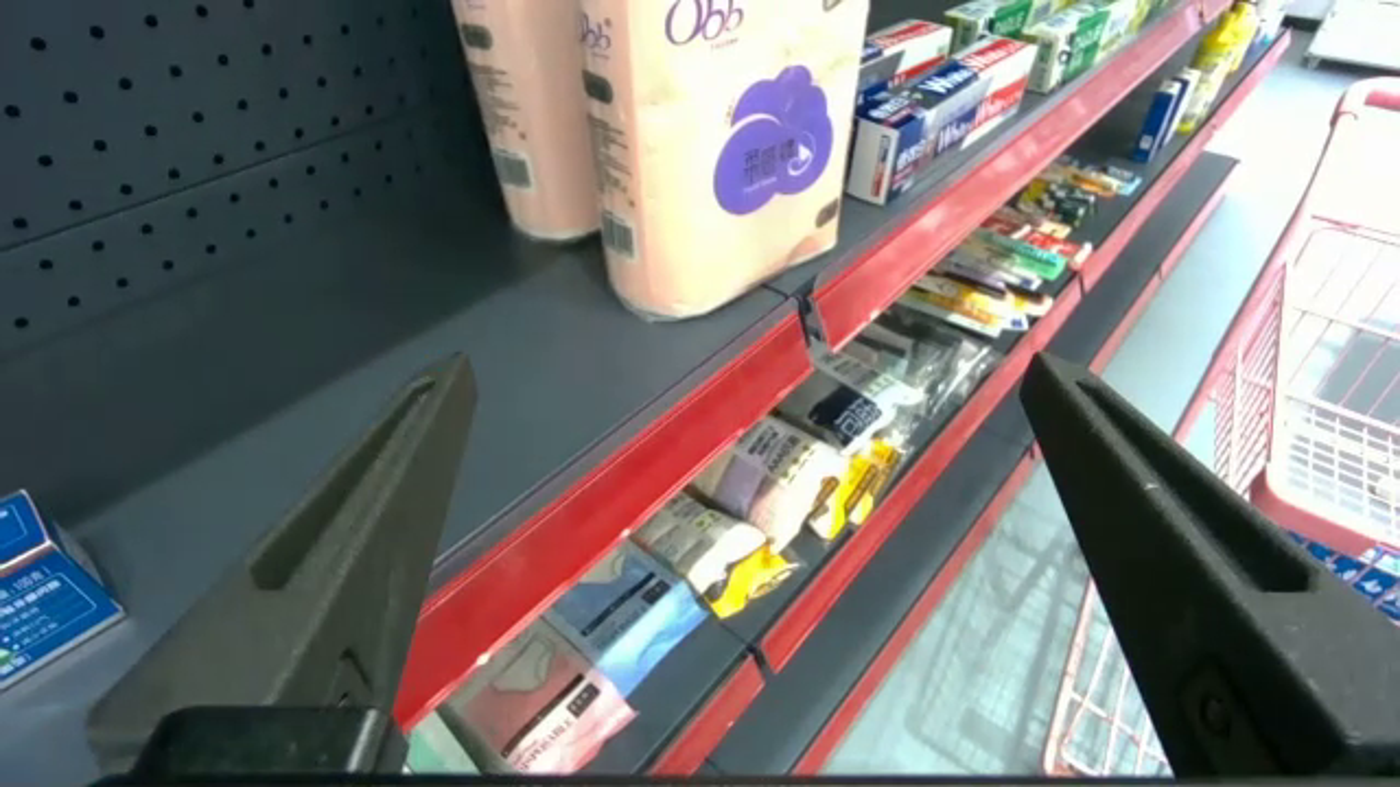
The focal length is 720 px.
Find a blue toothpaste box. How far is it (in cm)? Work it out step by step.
Position in the image: (624, 615)
Endpoints: (586, 654), (668, 572)
Span in the image = sqrt((668 - 586)^2 + (654 - 572)^2) = 116 px
True span: about 11.2 cm
Distance from the camera = focal length * true span / span in the image = 720 * 11.2 / 116 = 69.5 cm
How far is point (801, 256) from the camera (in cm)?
43.4
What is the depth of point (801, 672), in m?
1.10
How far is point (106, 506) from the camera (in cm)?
33.3
